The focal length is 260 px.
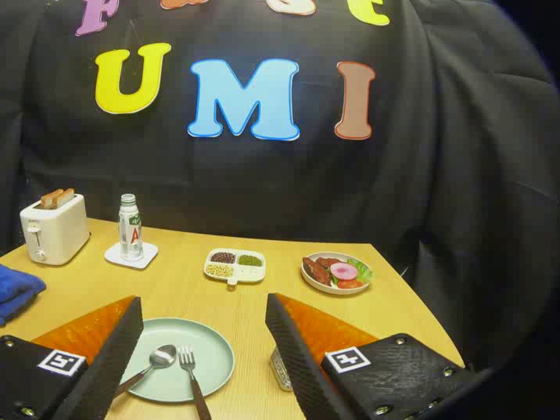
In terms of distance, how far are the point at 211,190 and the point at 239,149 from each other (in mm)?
131

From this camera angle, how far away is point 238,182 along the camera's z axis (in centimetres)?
59.7

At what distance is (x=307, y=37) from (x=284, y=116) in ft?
0.854

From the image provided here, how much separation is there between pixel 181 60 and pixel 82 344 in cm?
65.3

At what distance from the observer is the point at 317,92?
54.8 centimetres

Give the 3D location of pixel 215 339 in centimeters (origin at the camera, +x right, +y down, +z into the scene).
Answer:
(-6.8, 19.0, 28.0)

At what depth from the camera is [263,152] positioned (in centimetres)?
58.1

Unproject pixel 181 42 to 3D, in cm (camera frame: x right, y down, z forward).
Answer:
(-20.4, -47.7, 47.1)

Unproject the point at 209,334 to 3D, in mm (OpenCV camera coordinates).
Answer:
(-78, 185, 285)

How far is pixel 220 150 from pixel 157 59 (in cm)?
31.6

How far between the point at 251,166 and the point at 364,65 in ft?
1.418

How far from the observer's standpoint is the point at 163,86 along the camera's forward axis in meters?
0.498

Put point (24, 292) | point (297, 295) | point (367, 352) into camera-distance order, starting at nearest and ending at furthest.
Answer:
point (367, 352) < point (24, 292) < point (297, 295)

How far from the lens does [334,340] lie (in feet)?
0.285

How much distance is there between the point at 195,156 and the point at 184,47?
0.327 meters

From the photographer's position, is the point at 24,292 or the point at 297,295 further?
the point at 297,295

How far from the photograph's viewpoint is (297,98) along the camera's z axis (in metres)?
0.547

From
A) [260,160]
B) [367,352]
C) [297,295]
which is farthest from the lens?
[260,160]

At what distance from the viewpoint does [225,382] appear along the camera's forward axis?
211 millimetres

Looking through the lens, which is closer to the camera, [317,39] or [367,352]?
[367,352]

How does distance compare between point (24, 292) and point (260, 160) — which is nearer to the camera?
point (24, 292)

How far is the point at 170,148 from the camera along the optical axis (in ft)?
1.804

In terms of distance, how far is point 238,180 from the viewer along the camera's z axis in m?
0.595
